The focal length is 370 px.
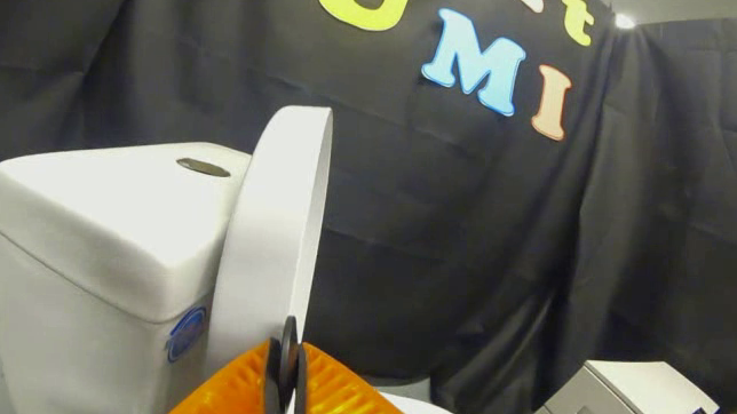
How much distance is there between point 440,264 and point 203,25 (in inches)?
39.84

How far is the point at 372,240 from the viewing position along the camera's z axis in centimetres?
101.5

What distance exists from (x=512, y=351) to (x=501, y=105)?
0.91 metres

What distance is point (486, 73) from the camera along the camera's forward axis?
109.7 centimetres

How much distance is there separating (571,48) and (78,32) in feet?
5.48

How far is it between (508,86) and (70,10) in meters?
1.28

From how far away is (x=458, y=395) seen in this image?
3.682 feet

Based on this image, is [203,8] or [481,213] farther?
[481,213]

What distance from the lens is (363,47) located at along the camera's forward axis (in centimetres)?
97.2

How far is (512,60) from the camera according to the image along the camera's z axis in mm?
1130

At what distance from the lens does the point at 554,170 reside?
1212mm

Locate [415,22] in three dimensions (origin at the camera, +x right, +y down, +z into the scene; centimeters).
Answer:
(17.3, -64.2, 102.3)

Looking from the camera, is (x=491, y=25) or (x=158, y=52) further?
(x=491, y=25)

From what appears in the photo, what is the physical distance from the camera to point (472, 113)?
3.561ft

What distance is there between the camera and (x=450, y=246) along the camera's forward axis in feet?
3.61

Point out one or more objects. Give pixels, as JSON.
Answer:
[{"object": "white tank", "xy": [102, 269]}]

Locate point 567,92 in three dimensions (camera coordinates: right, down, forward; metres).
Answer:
(0.775, -0.474, 1.221)

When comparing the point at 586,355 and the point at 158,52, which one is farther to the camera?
the point at 586,355
